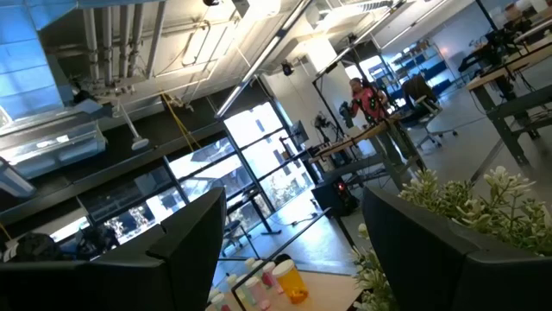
> What's the depth of the spot at x=242, y=51 in this frame?
1) 21.3 ft
2) 66.6 ft
3) 12.0 ft
4) 37.6 ft
3) 12.0 ft
> As seen in the photo, which lies farther from the camera: the spot at x=239, y=136 or the spot at x=117, y=76?
1) the spot at x=117, y=76
2) the spot at x=239, y=136
2) the spot at x=239, y=136
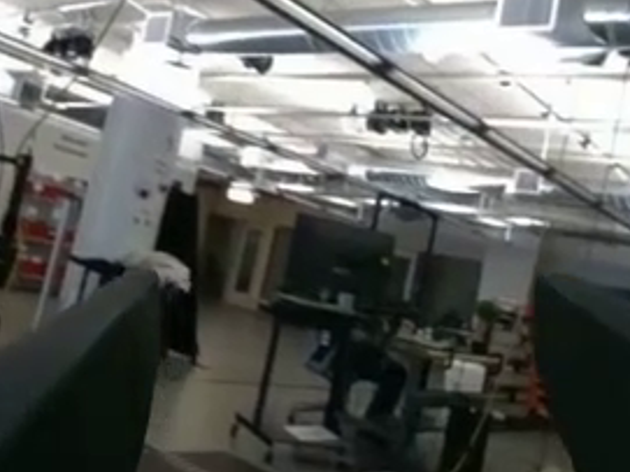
> What's the depth of the spot at x=494, y=205 in this frame?
1) 14.8 ft
2) 8.5 ft
1) 14.8 ft
> As seen in the photo, which lies farther from the camera: the spot at x=338, y=10 or the spot at x=498, y=108?
1) the spot at x=338, y=10
2) the spot at x=498, y=108
2) the spot at x=498, y=108
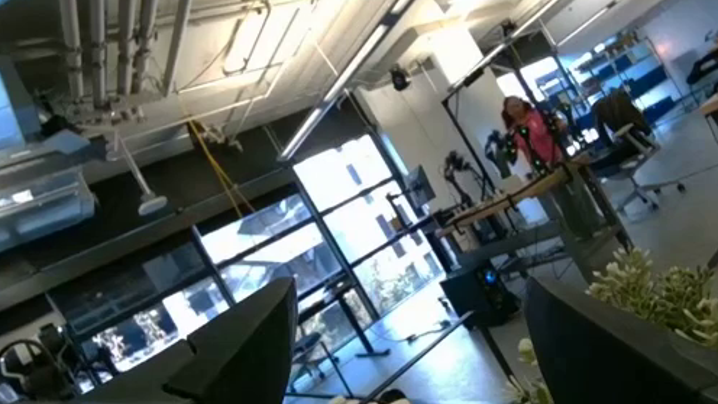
> What's the depth of the spot at x=704, y=70 in this frame?
1) 8.6 ft
2) 33.1 ft
3) 16.9 ft
1) 8.6 ft
> As seen in the photo, which lies farther from the camera: the spot at x=238, y=220 or the spot at x=225, y=403?
1) the spot at x=225, y=403
2) the spot at x=238, y=220
2) the spot at x=238, y=220
